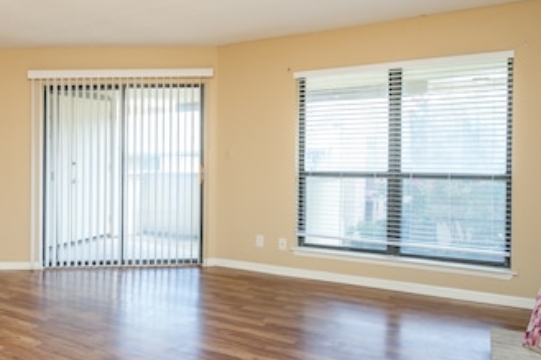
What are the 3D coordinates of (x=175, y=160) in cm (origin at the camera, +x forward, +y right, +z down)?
(543, -110, -22)

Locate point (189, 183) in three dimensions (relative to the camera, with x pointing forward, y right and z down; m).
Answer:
(5.49, -0.94, 0.04)

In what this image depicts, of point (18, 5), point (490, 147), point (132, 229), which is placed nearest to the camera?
point (18, 5)

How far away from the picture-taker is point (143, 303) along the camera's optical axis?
13.6ft

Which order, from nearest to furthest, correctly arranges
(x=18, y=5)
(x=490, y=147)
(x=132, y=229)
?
(x=18, y=5), (x=490, y=147), (x=132, y=229)

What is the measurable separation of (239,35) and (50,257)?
128 inches

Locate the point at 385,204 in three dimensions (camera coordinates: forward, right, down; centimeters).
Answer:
(495, 104, 23)

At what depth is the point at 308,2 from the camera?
13.2 feet

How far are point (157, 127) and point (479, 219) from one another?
3242 millimetres

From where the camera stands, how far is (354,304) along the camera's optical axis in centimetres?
442

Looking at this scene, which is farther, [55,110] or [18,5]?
[55,110]

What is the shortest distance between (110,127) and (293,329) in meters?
3.03

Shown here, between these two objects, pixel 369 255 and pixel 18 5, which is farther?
pixel 369 255

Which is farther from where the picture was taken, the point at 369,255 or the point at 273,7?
the point at 369,255

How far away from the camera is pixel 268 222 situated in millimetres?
5375

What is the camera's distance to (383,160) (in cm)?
491

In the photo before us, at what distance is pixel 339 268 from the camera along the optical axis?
5131 millimetres

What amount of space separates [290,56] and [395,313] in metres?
2.67

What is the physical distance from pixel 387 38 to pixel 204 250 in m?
2.91

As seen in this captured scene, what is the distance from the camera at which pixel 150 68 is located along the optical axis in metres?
5.27

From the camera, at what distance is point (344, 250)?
16.9 feet

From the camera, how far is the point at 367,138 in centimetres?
497

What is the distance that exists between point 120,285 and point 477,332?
119 inches
